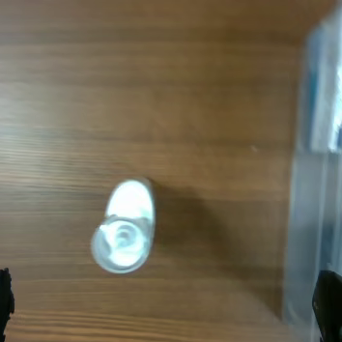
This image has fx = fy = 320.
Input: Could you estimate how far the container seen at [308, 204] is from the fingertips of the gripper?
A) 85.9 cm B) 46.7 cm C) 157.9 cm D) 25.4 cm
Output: D)
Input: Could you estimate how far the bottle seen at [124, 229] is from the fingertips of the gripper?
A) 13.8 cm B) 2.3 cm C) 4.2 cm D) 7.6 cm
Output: D)
